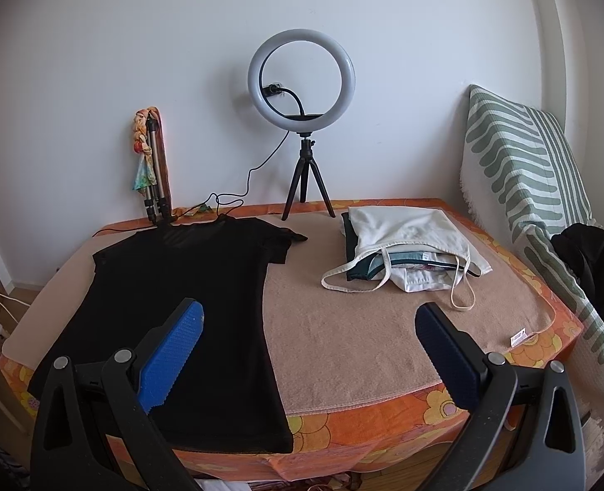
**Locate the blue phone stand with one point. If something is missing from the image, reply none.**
none

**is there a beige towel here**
Yes

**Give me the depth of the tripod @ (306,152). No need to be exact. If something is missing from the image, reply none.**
0.59m

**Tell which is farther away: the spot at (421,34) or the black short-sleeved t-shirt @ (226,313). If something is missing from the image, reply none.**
The spot at (421,34)

